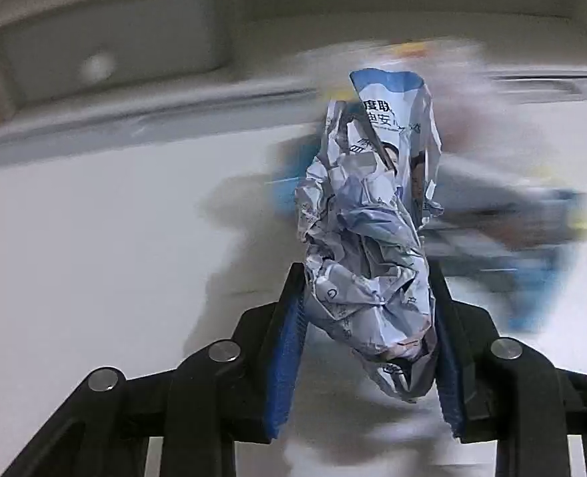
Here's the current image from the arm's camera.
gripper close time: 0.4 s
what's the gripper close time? 0.4 s
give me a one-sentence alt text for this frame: A black two-fingered gripper holds a crumpled, shiny wrapper above a blurred white surface.
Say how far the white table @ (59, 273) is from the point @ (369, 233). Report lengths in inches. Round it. 8 in.
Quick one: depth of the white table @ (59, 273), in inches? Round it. 9 in.
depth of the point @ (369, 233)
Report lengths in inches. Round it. 4 in.
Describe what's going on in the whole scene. Two black gripper fingers are pinching a crumpled silvery piece in the foreground. Behind it is a blurred white surface with some out-of-focus colorful items toward the upper right. A grey strip runs along the far edge of the surface.
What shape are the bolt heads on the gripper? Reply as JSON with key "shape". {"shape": "round"}
